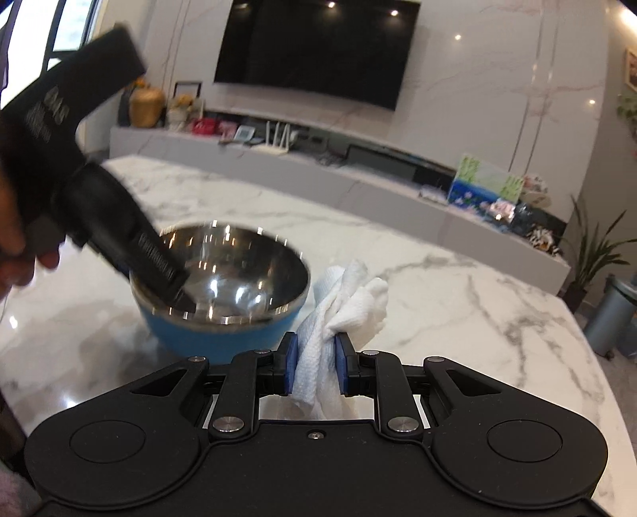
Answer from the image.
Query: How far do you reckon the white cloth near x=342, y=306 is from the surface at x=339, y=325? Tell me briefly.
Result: Best guess: 12 mm.
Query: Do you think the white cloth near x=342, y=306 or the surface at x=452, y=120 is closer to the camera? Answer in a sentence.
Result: It's the white cloth near x=342, y=306.
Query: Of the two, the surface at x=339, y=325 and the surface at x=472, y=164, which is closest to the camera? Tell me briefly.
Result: The surface at x=339, y=325.
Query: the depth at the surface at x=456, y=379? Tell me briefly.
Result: Roughly 80 mm from the viewpoint.
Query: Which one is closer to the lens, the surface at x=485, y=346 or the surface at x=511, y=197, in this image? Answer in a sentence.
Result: I'd say the surface at x=485, y=346.
